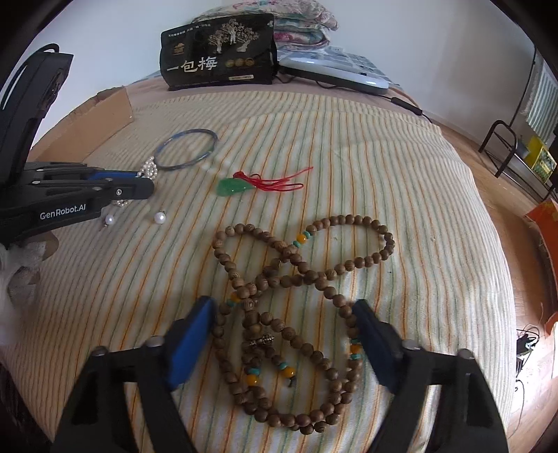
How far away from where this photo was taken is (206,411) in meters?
0.078

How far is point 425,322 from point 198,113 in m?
0.322

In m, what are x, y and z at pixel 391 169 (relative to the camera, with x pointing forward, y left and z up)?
(0.180, -0.108, 0.071)

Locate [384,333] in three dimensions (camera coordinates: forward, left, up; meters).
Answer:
(0.077, -0.044, -0.039)

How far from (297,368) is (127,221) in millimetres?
159

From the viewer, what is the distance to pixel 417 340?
98mm

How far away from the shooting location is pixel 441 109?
109.3cm

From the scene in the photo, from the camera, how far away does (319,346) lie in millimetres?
100

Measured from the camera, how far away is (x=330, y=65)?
42.2 cm

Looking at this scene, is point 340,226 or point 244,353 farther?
point 340,226

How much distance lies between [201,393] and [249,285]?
65mm

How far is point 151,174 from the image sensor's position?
0.162 metres

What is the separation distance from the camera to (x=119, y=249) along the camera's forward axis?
125 millimetres

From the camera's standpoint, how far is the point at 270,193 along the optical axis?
0.508 ft

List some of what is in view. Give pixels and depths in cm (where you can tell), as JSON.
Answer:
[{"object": "tangled wooden bead necklace", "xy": [296, 275]}, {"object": "green pendant", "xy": [232, 185], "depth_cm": 15.6}]

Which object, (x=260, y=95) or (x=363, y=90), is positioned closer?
(x=260, y=95)

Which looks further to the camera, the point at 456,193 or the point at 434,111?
the point at 434,111

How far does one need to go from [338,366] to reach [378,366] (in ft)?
0.086
